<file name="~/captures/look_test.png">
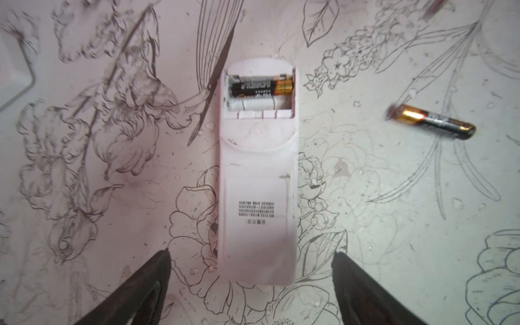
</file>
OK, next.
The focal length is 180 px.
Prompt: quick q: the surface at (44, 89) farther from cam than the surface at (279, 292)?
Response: Yes

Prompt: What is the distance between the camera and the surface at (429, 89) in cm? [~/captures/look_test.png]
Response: About 12.6 cm

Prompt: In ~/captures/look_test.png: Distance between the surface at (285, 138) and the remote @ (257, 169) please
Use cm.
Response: About 2.7 cm

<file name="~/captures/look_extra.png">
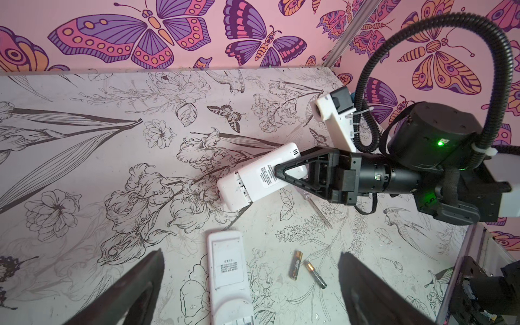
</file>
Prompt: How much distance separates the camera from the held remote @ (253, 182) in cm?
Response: About 27.6 cm

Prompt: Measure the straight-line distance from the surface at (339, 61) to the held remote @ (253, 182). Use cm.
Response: About 80.6 cm

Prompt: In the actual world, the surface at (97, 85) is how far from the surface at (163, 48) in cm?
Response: About 16.3 cm

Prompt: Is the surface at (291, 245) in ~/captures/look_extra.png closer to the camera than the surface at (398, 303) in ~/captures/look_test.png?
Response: No

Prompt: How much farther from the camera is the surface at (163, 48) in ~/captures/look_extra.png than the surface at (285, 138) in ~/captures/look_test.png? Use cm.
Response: 31.3 cm

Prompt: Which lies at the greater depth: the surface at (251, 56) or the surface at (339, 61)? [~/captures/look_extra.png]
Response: The surface at (339, 61)

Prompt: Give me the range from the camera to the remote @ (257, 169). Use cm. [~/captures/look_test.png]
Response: About 12.7 cm

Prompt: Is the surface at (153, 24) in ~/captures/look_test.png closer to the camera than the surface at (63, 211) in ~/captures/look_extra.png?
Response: Yes

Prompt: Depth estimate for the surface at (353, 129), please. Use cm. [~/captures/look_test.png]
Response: About 13.2 cm

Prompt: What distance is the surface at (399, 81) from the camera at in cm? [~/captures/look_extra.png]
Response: About 66.6 cm

